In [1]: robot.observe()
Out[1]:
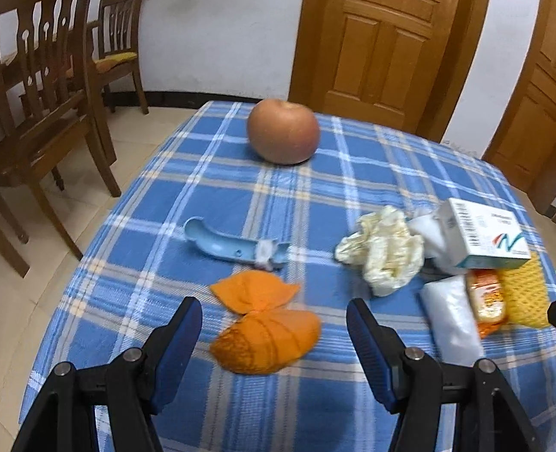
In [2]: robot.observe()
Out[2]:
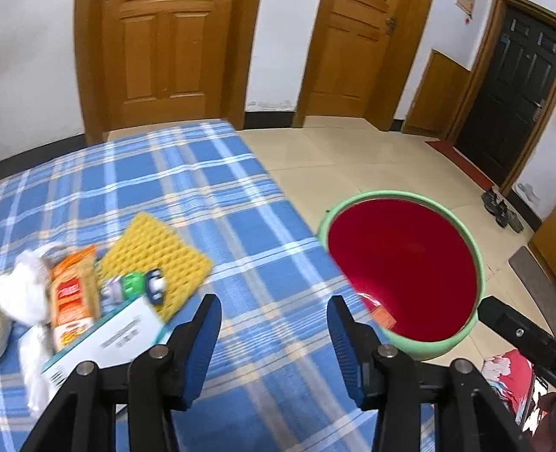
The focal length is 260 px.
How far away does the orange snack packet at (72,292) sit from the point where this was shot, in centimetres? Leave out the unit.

14.3

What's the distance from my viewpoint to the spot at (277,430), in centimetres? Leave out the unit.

13.1

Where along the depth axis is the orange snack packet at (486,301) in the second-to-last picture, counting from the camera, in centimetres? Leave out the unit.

15.4

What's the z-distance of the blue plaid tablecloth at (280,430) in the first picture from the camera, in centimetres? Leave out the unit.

11.1

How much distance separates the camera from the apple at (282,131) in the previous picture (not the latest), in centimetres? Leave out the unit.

23.4

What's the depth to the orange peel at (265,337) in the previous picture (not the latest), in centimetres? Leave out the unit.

12.7

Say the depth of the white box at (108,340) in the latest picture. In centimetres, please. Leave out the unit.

11.7

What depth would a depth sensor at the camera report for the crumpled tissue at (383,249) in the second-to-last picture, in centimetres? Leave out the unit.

15.7

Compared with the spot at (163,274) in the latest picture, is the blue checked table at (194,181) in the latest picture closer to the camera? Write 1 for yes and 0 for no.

0

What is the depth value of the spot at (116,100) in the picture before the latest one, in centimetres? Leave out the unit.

157.0

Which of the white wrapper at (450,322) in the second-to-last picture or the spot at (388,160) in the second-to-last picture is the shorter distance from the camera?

white wrapper at (450,322) in the second-to-last picture

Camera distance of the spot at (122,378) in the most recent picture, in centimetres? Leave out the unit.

6.2

